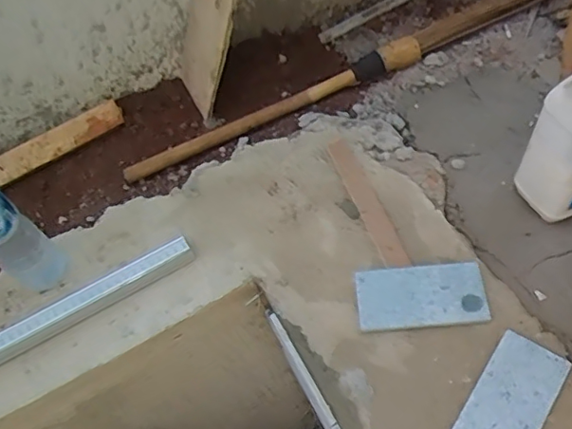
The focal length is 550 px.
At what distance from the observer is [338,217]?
96.8cm

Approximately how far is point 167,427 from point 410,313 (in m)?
0.661

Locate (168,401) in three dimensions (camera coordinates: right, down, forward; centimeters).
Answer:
(-23.9, 38.1, 112.4)

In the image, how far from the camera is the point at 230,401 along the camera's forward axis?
1.291 meters

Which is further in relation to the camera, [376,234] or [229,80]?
[229,80]

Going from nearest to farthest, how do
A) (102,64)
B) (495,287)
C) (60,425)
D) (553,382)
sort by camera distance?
(553,382)
(495,287)
(60,425)
(102,64)

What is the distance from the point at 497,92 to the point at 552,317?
49.2cm

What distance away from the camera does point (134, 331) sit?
91.3 cm

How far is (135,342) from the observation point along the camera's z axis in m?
0.900

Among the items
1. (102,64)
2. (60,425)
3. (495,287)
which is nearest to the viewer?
(495,287)

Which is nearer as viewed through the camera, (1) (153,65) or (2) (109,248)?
(2) (109,248)

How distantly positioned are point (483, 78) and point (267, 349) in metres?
0.743

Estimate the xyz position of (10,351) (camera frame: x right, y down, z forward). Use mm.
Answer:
(-444, 223, 906)

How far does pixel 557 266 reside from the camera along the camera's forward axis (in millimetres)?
899

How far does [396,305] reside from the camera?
0.849 m

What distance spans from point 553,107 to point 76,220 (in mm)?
855

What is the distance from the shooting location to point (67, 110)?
113.3 cm

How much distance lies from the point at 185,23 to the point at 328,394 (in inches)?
30.01

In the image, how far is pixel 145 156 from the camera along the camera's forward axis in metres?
1.153

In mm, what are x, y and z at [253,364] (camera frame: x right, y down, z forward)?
(-71, 337, 1225)

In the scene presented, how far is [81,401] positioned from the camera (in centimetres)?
95.1

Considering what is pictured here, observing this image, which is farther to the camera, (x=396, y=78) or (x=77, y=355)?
(x=396, y=78)

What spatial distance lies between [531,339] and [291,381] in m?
0.742
